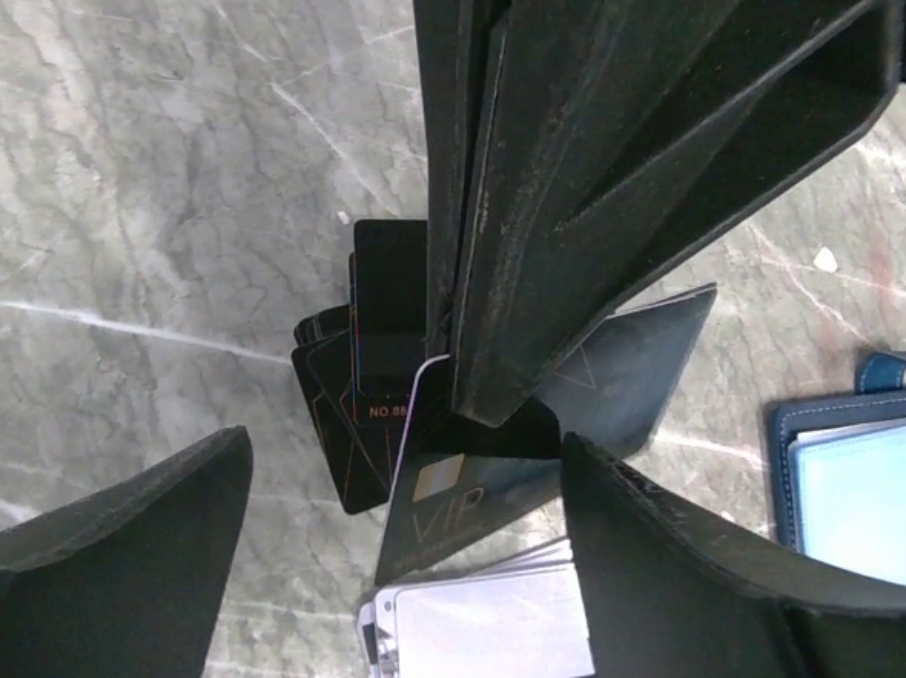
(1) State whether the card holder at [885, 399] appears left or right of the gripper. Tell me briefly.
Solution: I'd say right.
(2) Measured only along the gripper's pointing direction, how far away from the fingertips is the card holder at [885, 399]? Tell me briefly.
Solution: 6.8 cm ahead.
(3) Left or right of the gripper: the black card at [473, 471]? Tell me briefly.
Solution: I'm going with right.
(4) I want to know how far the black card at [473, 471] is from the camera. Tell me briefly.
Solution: Estimated at 13.0 cm.
